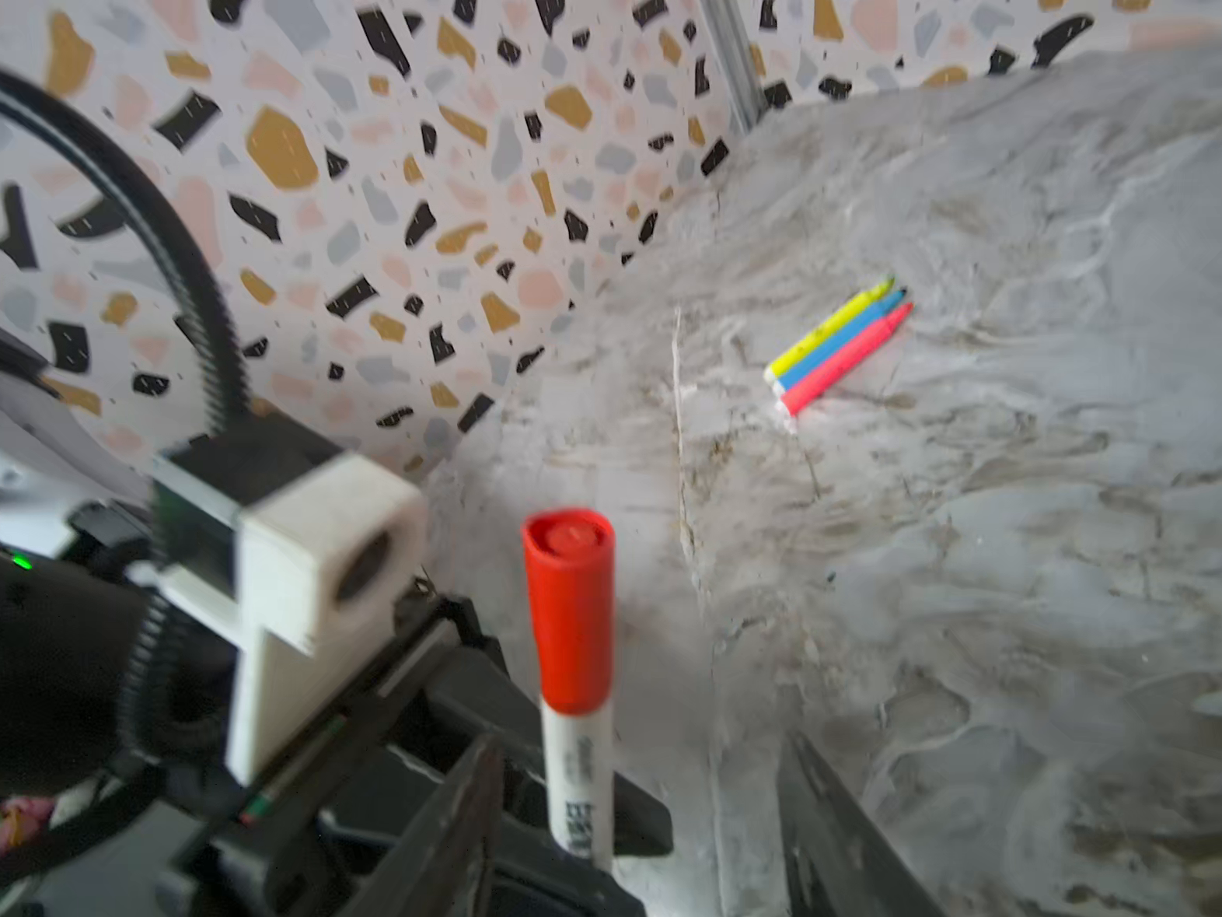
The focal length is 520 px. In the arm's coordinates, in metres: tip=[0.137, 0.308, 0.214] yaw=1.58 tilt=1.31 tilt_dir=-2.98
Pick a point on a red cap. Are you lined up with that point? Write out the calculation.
Red cap: at (570, 539)
Where the gripper would land, going straight down: (872, 912)
Offset right in the picture ~ 0.003 m
Offset up in the picture ~ 0.027 m
Picture right, in the arm's axes = (cos(yaw), sin(yaw)) = (cos(1.58), sin(1.58)) = (-0.009, 1.000)
Picture up, in the arm's axes = (-sin(yaw), cos(yaw)) = (-1.000, -0.009)
Move = offset right * picture right + offset up * picture up = 0.003 * (-0.009, 1.000) + 0.027 * (-1.000, -0.009) = (-0.027, 0.003) m
New position = tip + move = (0.137, 0.308) + (-0.027, 0.003) = (0.110, 0.311) m
Length of the move = sqrt((-0.027)**2 + 0.003**2) = 0.027 m
Lined up (within 0.02 m)? 0.027 >= 0.02, so no
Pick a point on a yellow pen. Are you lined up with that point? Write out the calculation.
Yellow pen: at (871, 296)
Where the gripper would land, going straight down: (872, 912)
Offset right in the picture ~ 0.115 m
Offset up in the picture ~ 0.342 m
Picture right, in the arm's axes = (cos(yaw), sin(yaw)) = (cos(1.58), sin(1.58)) = (-0.009, 1.000)
Picture up, in the arm's axes = (-sin(yaw), cos(yaw)) = (-1.000, -0.009)
Move = offset right * picture right + offset up * picture up = 0.115 * (-0.009, 1.000) + 0.342 * (-1.000, -0.009) = (-0.343, 0.112) m
New position = tip + move = (0.137, 0.308) + (-0.343, 0.112) = (-0.206, 0.420) m
Length of the move = sqrt((-0.343)**2 + 0.112**2) = 0.361 m
Lined up (within 0.02 m)? 0.361 >= 0.02, so no
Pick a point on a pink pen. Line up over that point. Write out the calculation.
Pink pen: at (818, 380)
Where the gripper would land, going straight down: (872, 912)
Offset right in the picture ~ 0.058 m (as if seen from straight overhead; perspective puts the point's pixel left of the landing spot)
Offset up in the picture ~ 0.280 m
Picture right, in the arm's axes = (cos(yaw), sin(yaw)) = (cos(1.58), sin(1.58)) = (-0.009, 1.000)
Picture up, in the arm's axes = (-sin(yaw), cos(yaw)) = (-1.000, -0.009)
Move = offset right * picture right + offset up * picture up = 0.058 * (-0.009, 1.000) + 0.280 * (-1.000, -0.009) = (-0.281, 0.055) m
New position = tip + move = (0.137, 0.308) + (-0.281, 0.055) = (-0.144, 0.363) m
Length of the move = sqrt((-0.281)**2 + 0.055**2) = 0.286 m
Lined up already (within 0.02 m)? 0.286 >= 0.02, so no
